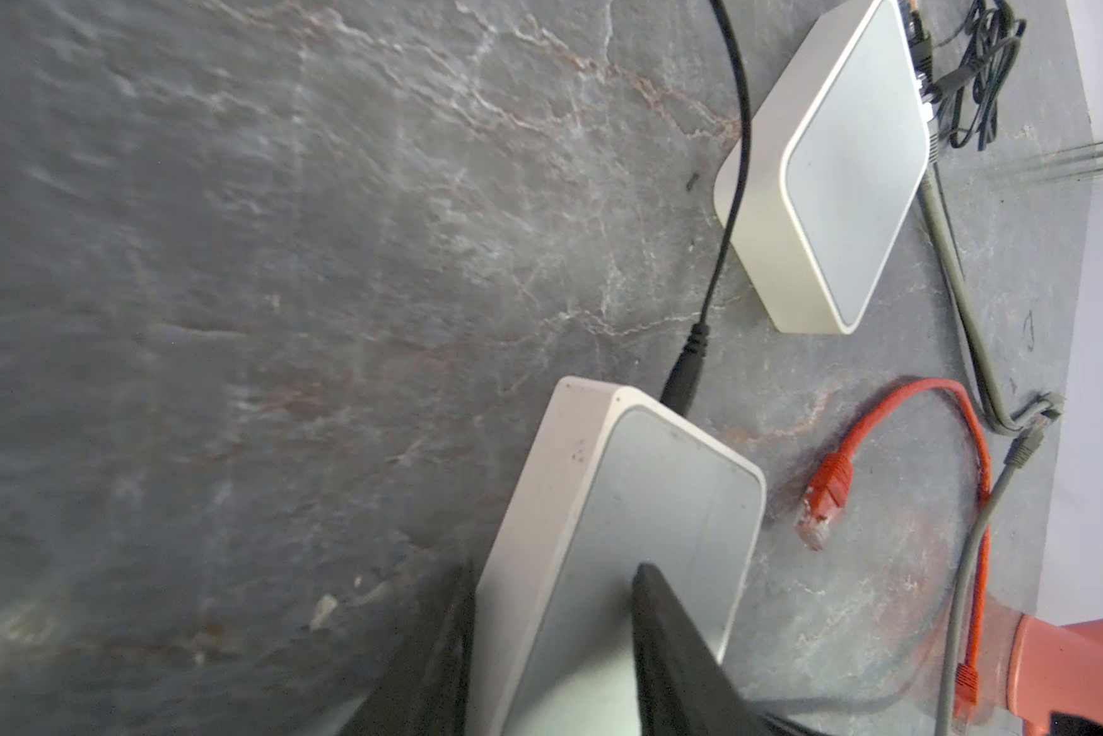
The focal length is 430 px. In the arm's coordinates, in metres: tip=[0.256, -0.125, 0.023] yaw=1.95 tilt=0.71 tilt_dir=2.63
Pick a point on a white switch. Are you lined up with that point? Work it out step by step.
White switch: at (651, 477)
Spot straight below the gripper: (539, 597)
Gap right in the image ≈ 0.018 m
Gap up in the image ≈ 0.025 m
Image right, in the arm's axes = (cos(yaw), sin(yaw)) = (cos(1.95), sin(1.95)) = (-0.370, 0.929)
Image up, in the arm's axes = (-sin(yaw), cos(yaw)) = (-0.929, -0.370)
Move = gap right * image right + gap up * image up = 0.018 * (-0.370, 0.929) + 0.025 * (-0.929, -0.370) = (-0.030, 0.007) m
New position = tip + move = (0.256, -0.125) + (-0.030, 0.007) = (0.226, -0.118) m
Distance to move = sqrt((-0.030)^2 + 0.007^2) = 0.031 m
Lined up (within 0.02 m)? 0.031 >= 0.02, so no
